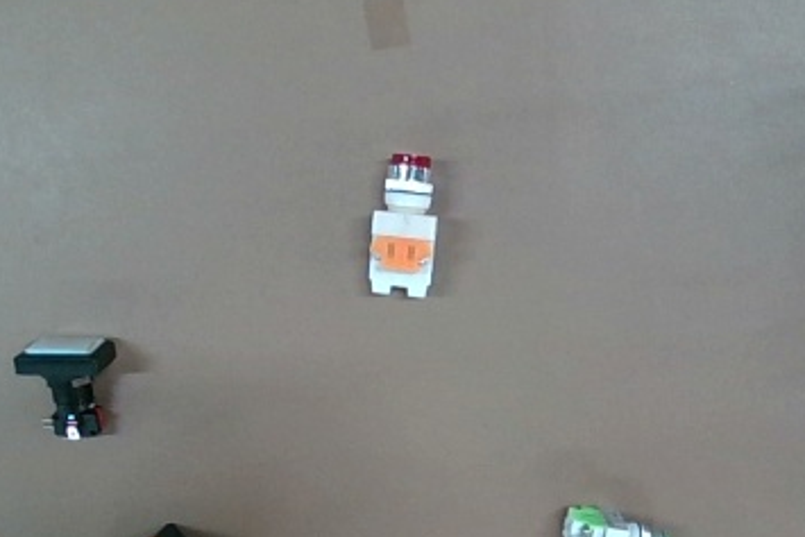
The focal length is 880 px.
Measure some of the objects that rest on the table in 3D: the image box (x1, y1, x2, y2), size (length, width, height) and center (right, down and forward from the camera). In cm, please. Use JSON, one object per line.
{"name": "black plastic part", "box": [14, 338, 116, 440], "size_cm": [5.6, 5.2, 3.2], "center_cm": [-20.3, 7.8, 55.6]}

